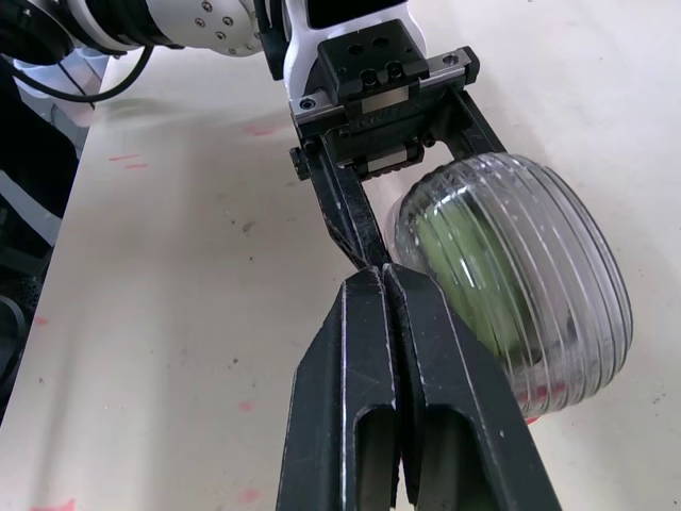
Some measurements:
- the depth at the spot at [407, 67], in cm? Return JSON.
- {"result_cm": 13.6}
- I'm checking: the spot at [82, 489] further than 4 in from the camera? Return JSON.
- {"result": true}
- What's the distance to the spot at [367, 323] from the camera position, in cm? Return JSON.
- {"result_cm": 7.0}
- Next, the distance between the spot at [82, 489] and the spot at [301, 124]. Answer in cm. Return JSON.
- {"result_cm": 19.1}
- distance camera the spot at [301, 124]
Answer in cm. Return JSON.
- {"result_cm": 14.1}
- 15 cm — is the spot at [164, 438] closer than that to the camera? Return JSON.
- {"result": false}
